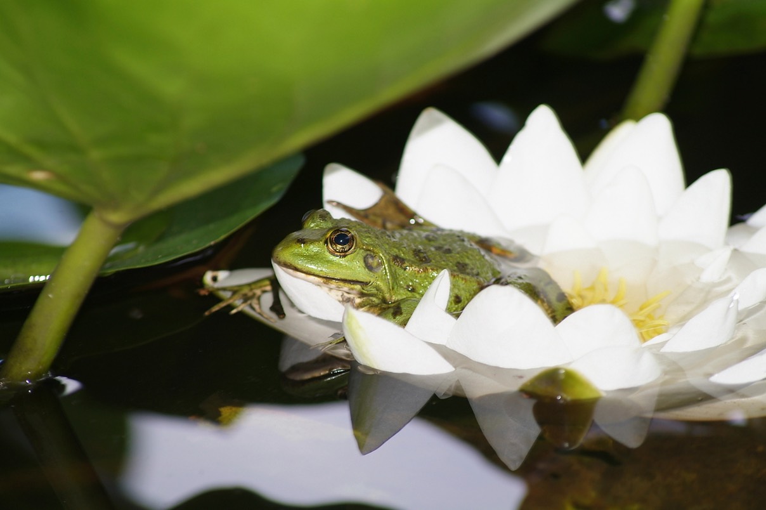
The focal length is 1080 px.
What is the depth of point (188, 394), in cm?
21.0
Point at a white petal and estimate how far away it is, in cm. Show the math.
Position in the image: (539, 176)
Endpoints: (529, 224), (551, 111)
Apparent size = sqrt((551 - 529)^2 + (224 - 111)^2) = 115 px
Real size: about 2.6 cm
Distance = focal length * real size / apparent size = 1080 * 2.6 / 115 = 24.4 cm
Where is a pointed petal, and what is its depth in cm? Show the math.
Position in the image: (506, 331)
Endpoints: (459, 318), (567, 351)
Apparent size = sqrt((567 - 459)^2 + (351 - 318)^2) = 113 px
Real size: about 2.1 cm
Distance = focal length * real size / apparent size = 1080 * 2.1 / 113 = 20.1 cm
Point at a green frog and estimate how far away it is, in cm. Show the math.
Position in the image: (398, 263)
Endpoints: (233, 288), (558, 285)
Apparent size = sqrt((558 - 233)^2 + (288 - 285)^2) = 325 px
Real size: about 7.3 cm
Distance = focal length * real size / apparent size = 1080 * 7.3 / 325 = 24.3 cm
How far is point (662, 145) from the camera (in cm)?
24.0
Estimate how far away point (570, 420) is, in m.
0.203
